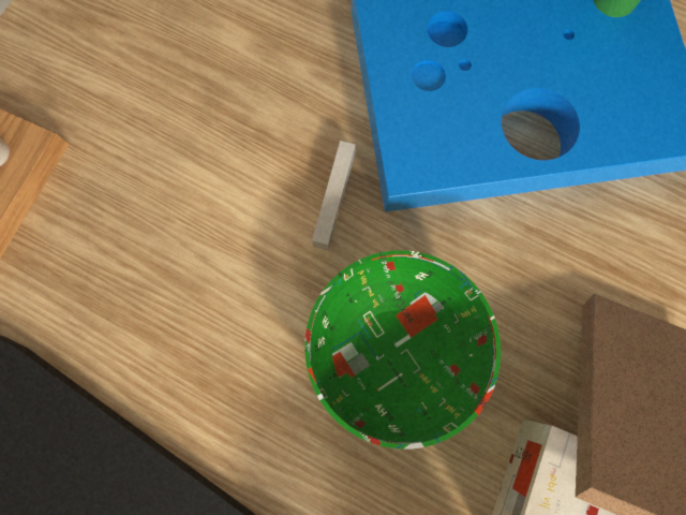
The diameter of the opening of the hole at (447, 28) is 1.0 in.
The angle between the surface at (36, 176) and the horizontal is 90 deg.
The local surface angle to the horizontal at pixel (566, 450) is 0 deg.
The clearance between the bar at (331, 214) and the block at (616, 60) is 0.5 in.
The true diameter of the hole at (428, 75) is 0.8 in.
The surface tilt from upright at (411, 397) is 51 deg.
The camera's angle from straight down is 13 deg.
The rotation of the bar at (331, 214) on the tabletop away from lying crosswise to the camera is 75 deg.
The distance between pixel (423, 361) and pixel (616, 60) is 8.6 in.
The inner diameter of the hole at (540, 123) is 1.8 in.
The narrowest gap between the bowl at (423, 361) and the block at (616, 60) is 1.5 in.
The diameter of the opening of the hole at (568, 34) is 0.3 in.
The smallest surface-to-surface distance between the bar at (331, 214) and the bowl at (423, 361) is 1.1 in.
